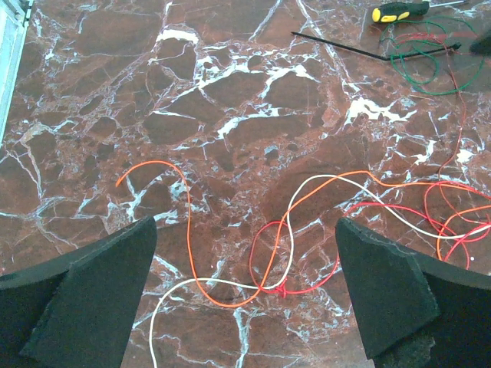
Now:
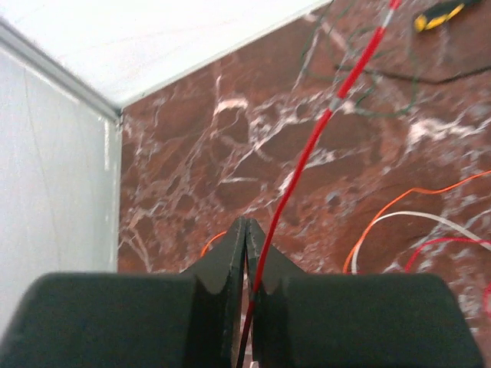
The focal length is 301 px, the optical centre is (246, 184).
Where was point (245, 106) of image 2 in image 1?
[194, 41]
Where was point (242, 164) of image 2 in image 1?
[181, 99]
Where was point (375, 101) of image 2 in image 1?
[325, 72]
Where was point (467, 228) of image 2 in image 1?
[382, 197]
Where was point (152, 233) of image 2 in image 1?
[52, 153]
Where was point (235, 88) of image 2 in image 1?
[187, 20]
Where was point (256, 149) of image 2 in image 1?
[199, 88]
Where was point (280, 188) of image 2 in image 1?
[219, 131]
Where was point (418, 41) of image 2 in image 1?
[370, 30]
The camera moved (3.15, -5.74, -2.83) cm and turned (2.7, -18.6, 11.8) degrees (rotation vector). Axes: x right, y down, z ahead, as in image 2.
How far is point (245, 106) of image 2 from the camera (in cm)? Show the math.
Match in image 1: (194, 41)
Lens distortion: small
Without the rotation = (194, 41) rotated by (-2.7, 18.6, -11.8) degrees = (266, 63)
Parallax in y = 63 - 106 = -43 px
Pixels from centre = 63 - 184 = -121 px
Depth = (focal length * move down - pixels from centre * move ahead) / parallax = (301 * (-5.74) - (-121) * (-2.83)) / (-43) = (-1727.74 - 342.43) / (-43) = -2070.17 / (-43) = 48.1 cm
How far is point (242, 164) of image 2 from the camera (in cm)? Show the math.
Match in image 1: (181, 99)
Lens distortion: small
Without the rotation = (181, 99) rotated by (-2.7, 18.6, -11.8) degrees = (265, 121)
Parallax in y = 121 - 164 = -43 px
Pixels from centre = 121 - 184 = -63 px
Depth = (focal length * move down - pixels from centre * move ahead) / parallax = (301 * (-5.74) - (-63) * (-2.83)) / (-43) = (-1727.74 - 178.29) / (-43) = -1906.03 / (-43) = 44.3 cm
